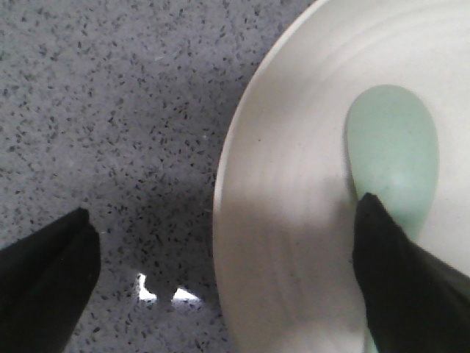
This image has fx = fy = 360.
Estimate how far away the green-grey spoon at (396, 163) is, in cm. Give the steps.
Actual span: about 3.7 cm
Edges: (349, 163), (438, 163)
Apparent span = 438 - 349 = 89 px
Distance from the camera = focal length * actual span / apparent span = 360 * 3.7 / 89 = 15.0 cm
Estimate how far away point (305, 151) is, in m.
0.154
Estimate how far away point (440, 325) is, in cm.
6.8
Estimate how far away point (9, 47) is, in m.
0.178
